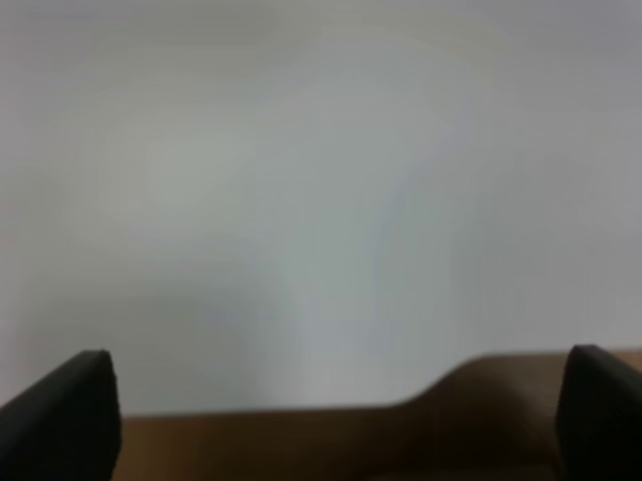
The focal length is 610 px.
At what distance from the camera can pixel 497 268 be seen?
34.2 centimetres

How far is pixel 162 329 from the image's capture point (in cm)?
33.5

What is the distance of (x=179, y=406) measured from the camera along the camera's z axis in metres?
0.333

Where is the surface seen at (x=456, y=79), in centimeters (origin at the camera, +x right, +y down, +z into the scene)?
(7.9, -9.1, 35.2)

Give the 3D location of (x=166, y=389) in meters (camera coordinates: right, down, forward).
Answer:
(-0.084, 0.083, 0.333)

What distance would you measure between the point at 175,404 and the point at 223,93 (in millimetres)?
175

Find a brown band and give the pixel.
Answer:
(321, 441)

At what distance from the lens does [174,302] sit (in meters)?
0.335

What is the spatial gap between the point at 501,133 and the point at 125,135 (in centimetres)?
21.2

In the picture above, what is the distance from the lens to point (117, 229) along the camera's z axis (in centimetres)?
33.8

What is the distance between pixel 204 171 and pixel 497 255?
6.72 inches

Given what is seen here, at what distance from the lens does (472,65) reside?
353mm

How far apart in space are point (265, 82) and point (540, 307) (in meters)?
0.200

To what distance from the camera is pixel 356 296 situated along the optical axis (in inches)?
13.31

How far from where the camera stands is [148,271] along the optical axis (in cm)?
33.7
